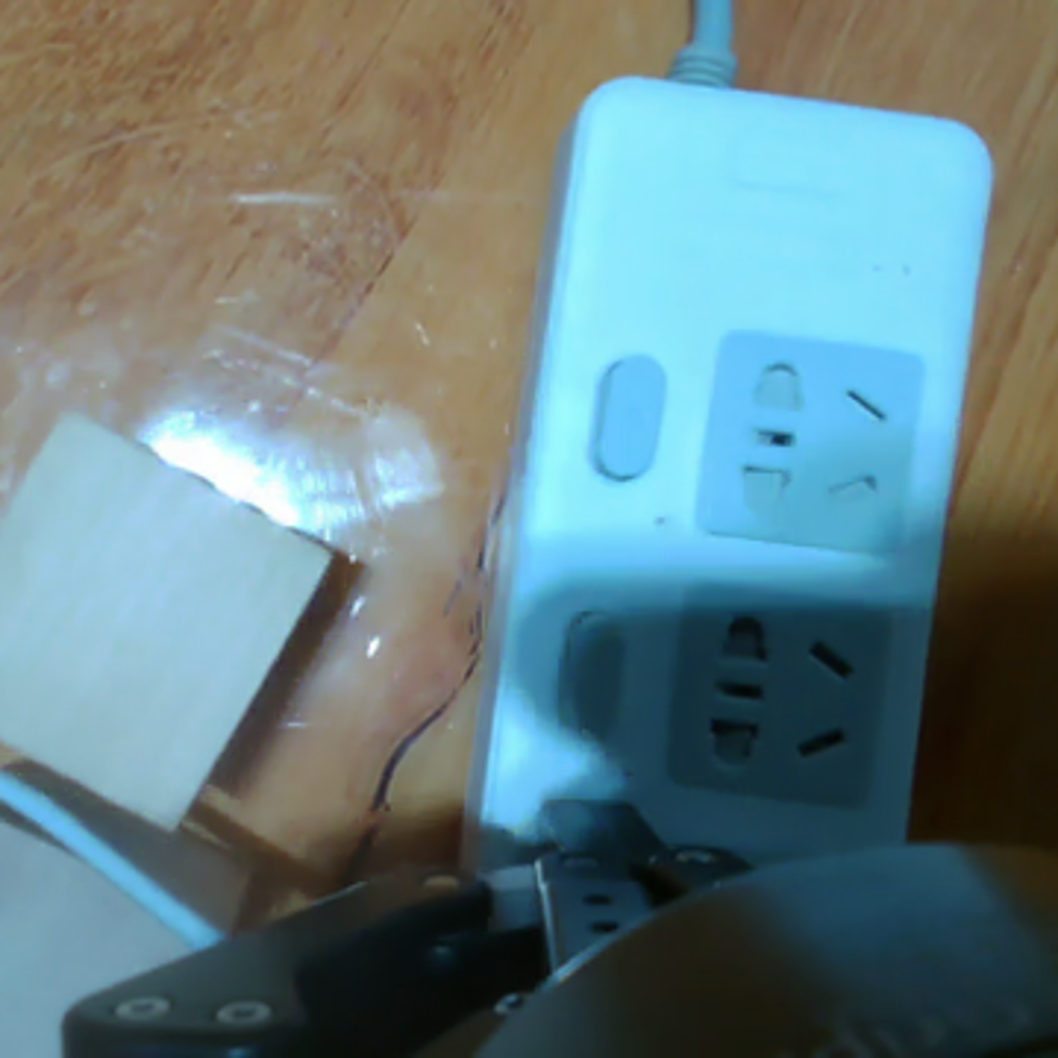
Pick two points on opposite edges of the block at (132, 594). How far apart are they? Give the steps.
True size: about 5.0 cm
Opposite edges: (39, 763), (196, 480)
Apparent size = sqrt((196 - 39)^2 + (763 - 480)^2) = 324 px
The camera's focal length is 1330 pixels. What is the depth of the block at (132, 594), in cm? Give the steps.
Distance = focal length * true size / apparent size = 1330 * 5.0 / 324 = 20.5 cm
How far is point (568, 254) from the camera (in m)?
0.204
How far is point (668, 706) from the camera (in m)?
0.192
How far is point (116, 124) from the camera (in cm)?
25.7
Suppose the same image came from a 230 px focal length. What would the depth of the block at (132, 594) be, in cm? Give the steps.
Distance = focal length * true size / apparent size = 230 * 5.0 / 324 = 3.5 cm
